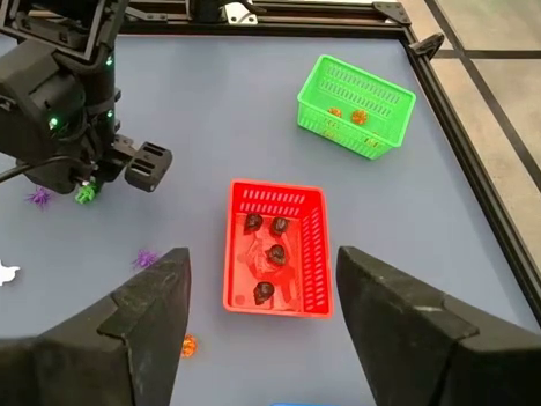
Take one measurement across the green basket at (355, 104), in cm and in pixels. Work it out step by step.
Real size ≈ 12.0 cm
Opposite edges: (338, 143), (370, 72)
Size in the image = √((370 - 338)² + (143 - 72)²) = 78 px
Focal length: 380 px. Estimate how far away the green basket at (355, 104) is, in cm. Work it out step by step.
Depth = focal length × real size / size in the image = 380 × 12.0 / 78 = 58.5 cm
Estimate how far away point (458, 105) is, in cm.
187.1
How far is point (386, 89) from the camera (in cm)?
56.1
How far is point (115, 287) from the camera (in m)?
0.424
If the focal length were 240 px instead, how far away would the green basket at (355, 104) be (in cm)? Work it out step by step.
Depth = focal length × real size / size in the image = 240 × 12.0 / 78 = 36.9 cm
